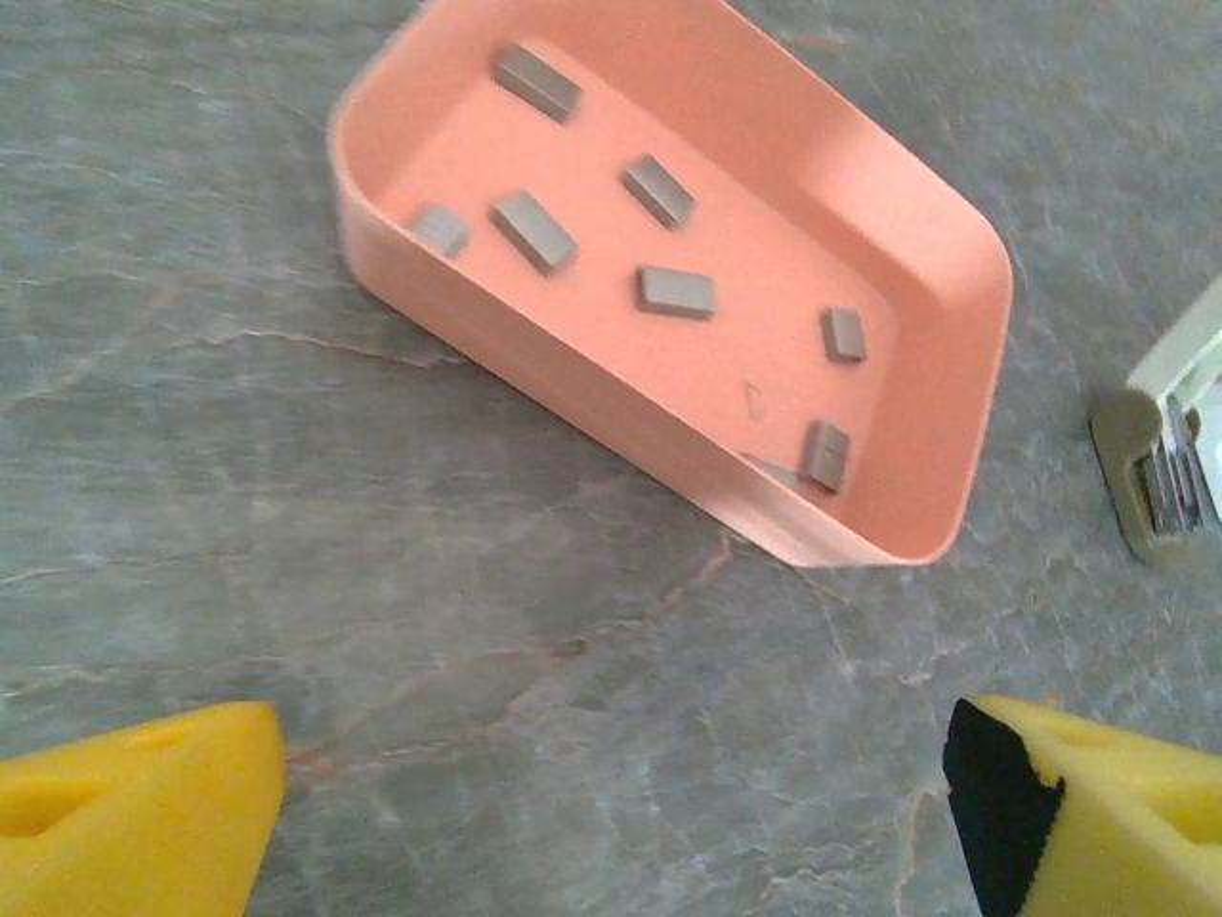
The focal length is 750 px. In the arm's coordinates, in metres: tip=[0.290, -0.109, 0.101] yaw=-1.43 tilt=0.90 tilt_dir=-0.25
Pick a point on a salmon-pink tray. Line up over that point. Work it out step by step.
Salmon-pink tray: pixel (537, 153)
Spot straight below the gripper: (443, 738)
Gap right in the image ~ 0.015 m
Gap up in the image ~ 0.169 m
Image right, in the arm's axes = (cos(yaw), sin(yaw)) = (cos(-1.43), sin(-1.43)) = (0.140, -0.990)
Image up, in the arm's axes = (-sin(yaw), cos(yaw)) = (0.990, 0.140)
Move = gap right * image right + gap up * image up = 0.015 * (0.140, -0.990) + 0.169 * (0.990, 0.140) = (0.169, 0.009) m
Target = tip + move = (0.290, -0.109) + (0.169, 0.009) = (0.459, -0.100) m
Distance to move = sqrt(0.169**2 + 0.009**2) = 0.169 m
Lined up to begin with (within 0.02 m)? 0.169 >= 0.02, so no
